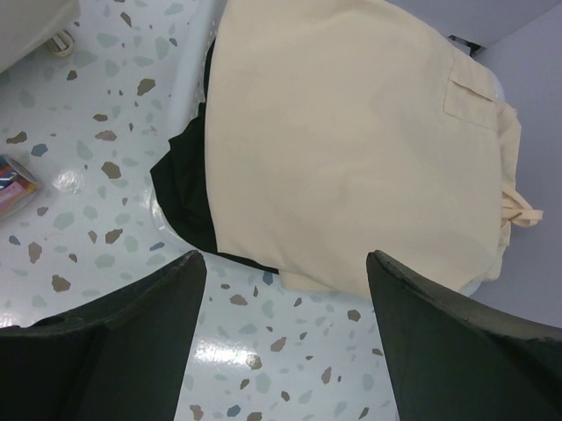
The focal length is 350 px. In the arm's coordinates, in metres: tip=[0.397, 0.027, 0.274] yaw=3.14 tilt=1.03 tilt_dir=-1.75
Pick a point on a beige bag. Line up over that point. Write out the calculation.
Beige bag: at (351, 140)
Going straight down, the gripper lands at: (242, 258)
Offset right in the picture ≈ 0.081 m
Offset up in the picture ≈ 0.092 m
Picture right, in the arm's axes = (cos(yaw), sin(yaw)) = (cos(3.14), sin(3.14)) = (-1.000, 0.002)
Picture up, in the arm's axes = (-sin(yaw), cos(yaw)) = (-0.002, -1.000)
Move = offset right × picture right + offset up × picture up = 0.081 × (-1.000, 0.002) + 0.092 × (-0.002, -1.000) = (-0.081, -0.092) m
New position = tip + move = (0.397, 0.027) + (-0.081, -0.092) = (0.316, -0.065) m
Length of the move = √((-0.081)² + (-0.092)²) = 0.123 m
Lined up already (within 0.02 m)? 0.123 ≥ 0.02, so no
